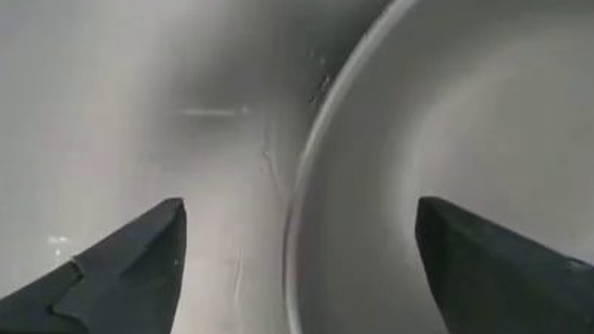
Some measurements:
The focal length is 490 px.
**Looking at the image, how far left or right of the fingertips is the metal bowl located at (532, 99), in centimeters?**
right by 6.8 cm

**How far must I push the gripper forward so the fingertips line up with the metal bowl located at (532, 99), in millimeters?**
~38 mm

